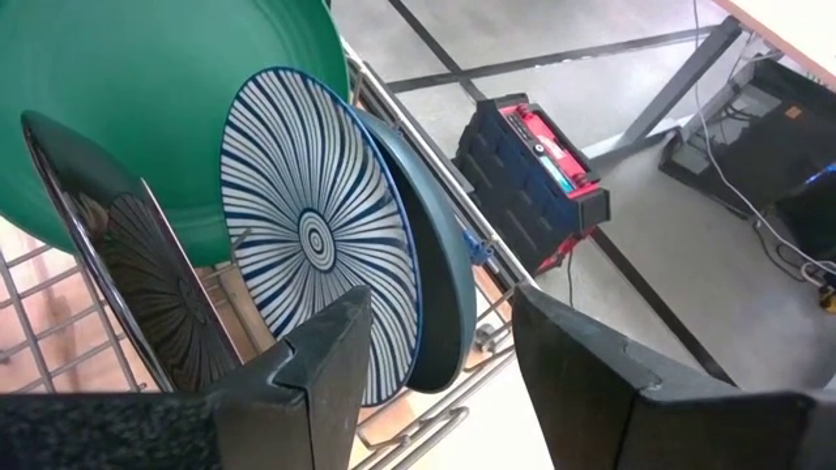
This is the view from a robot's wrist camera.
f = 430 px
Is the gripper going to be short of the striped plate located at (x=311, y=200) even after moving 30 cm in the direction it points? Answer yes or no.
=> No.
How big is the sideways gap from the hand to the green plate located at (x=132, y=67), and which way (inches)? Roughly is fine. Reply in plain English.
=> The left/right displacement of the green plate located at (x=132, y=67) relative to the tool tip is 8 in to the left.
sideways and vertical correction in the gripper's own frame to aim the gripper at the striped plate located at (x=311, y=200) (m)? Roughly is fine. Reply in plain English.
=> Aligning the claw with the striped plate located at (x=311, y=200) in the gripper frame takes 0.08 m to the left and 0.02 m down.
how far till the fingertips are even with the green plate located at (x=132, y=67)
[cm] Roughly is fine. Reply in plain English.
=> Along the gripper's pointing direction, the green plate located at (x=132, y=67) lies ahead of the fingertips by 20 cm.
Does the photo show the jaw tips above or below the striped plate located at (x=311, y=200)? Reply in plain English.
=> The jaw tips appear below the striped plate located at (x=311, y=200) in the photo.
